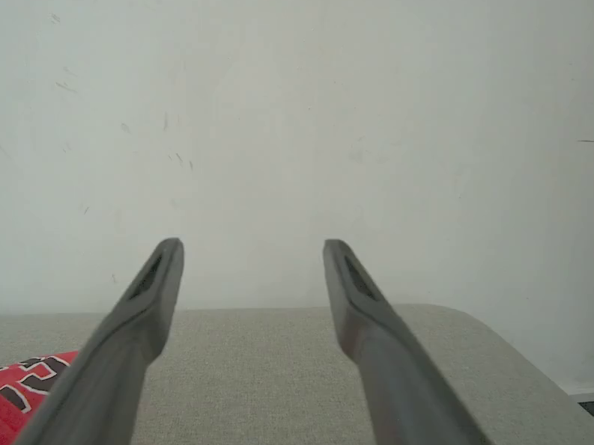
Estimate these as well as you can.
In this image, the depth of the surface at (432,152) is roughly 59.8 cm.
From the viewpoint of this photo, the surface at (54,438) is 5.1 cm away.
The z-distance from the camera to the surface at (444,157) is 60.2 cm.
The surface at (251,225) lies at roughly 60.9 cm from the camera.
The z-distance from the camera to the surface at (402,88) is 56.6 cm.
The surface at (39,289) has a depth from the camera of 60.9 cm.
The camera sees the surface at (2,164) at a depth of 54.5 cm.
